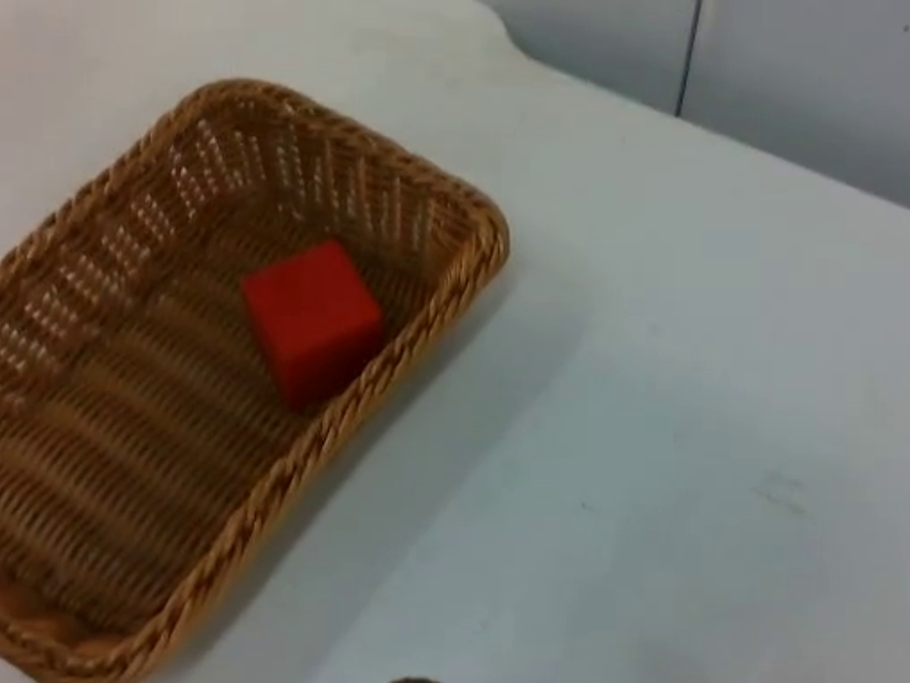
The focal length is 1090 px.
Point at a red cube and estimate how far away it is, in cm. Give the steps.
Position in the image: (314, 314)
Endpoints: (262, 348), (371, 298)
Apparent size = √((371 − 262)² + (348 − 298)²) = 120 px
True size ≈ 5.5 cm
Depth = focal length × true size ÷ apparent size = 1090 × 5.5 ÷ 120 = 50.0 cm
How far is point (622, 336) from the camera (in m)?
0.56
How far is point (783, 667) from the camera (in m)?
0.47
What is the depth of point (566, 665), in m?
0.47
